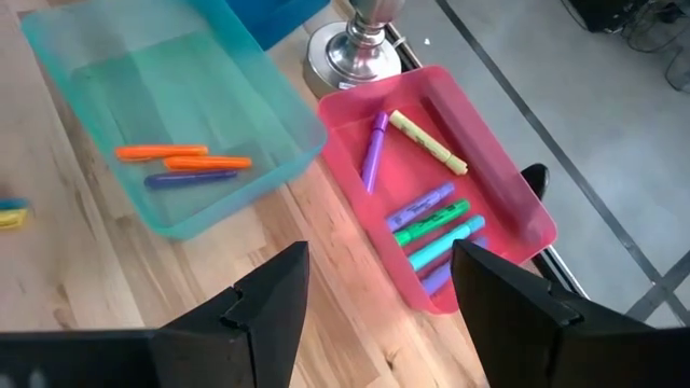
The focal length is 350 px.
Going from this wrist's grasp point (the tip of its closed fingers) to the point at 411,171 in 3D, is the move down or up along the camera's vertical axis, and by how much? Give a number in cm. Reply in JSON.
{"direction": "up", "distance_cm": 4.7}

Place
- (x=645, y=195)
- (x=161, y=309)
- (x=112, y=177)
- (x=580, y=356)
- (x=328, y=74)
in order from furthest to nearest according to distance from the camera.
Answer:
1. (x=645, y=195)
2. (x=328, y=74)
3. (x=112, y=177)
4. (x=161, y=309)
5. (x=580, y=356)

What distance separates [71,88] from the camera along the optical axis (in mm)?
369

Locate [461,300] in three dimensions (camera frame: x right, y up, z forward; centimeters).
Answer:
(3.1, -2.9, 9.7)

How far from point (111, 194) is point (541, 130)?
6.100ft

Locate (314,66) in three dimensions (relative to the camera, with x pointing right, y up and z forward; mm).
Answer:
(-46, 159, 432)

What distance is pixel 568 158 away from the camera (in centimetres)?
170.5

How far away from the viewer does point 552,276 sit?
16.74 inches

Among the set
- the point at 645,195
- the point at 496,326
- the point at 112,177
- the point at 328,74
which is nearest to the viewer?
the point at 496,326

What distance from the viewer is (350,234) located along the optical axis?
1.276ft

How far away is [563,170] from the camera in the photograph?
1.666 metres

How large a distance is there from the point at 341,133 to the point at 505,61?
1783mm

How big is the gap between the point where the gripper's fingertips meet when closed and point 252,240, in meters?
0.275

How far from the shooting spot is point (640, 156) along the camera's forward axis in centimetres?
185.1

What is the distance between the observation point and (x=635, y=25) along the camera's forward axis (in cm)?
228.4

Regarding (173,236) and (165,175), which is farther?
(165,175)

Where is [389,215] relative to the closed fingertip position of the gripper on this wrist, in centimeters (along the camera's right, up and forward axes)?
(3.4, -0.5, 29.5)

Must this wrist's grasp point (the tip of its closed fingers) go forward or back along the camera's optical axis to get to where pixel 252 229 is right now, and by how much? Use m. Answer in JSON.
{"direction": "forward", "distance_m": 0.254}

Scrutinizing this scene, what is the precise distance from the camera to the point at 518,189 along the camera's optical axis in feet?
1.365

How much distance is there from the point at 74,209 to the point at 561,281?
0.532 m

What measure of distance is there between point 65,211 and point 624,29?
3.030m

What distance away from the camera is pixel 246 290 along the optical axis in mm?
72

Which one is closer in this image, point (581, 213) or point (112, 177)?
point (112, 177)

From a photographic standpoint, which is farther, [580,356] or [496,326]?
[496,326]

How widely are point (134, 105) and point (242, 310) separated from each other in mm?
404

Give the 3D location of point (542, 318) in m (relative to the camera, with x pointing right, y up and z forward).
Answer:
(0.035, -0.023, 0.063)

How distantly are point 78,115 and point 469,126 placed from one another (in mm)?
442
